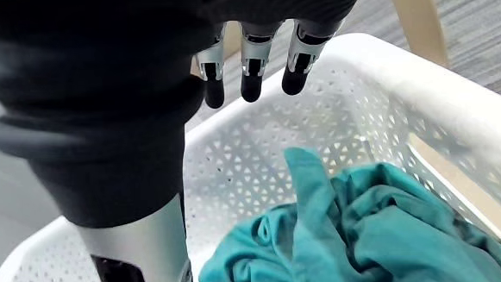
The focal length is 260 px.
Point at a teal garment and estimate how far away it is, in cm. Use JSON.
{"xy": [368, 248], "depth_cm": 16.7}
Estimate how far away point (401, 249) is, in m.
0.160
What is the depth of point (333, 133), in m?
0.249
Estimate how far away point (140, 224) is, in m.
0.066
